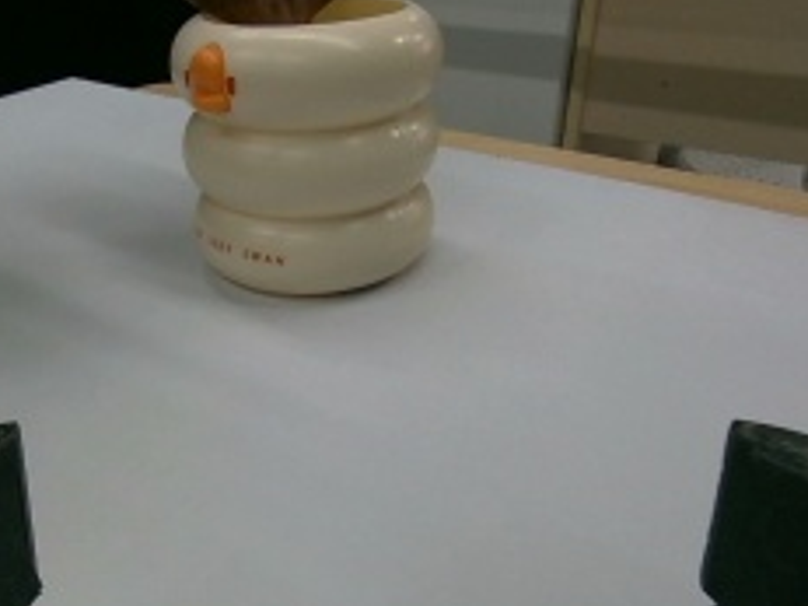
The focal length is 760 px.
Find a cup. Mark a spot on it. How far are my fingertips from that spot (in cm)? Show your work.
Where the fingertips would meet: at (362, 449), depth ≈ 11.2 cm
Cup: at (313, 127), depth ≈ 26.6 cm
Ahead = object depth - fingertip depth = 26.6 - 11.2 = 15.4 cm
Right of the fingertips ≈ -0.5 cm
Down from the fingertips ≈ -10.4 cm
Straight-line distance = √(ahead² + right² + down²) = √(15.4² + (-0.5)² + (-10.4)²) = 18.6 cm
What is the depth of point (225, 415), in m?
0.246
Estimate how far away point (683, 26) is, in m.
1.246
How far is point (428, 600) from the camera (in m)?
0.182
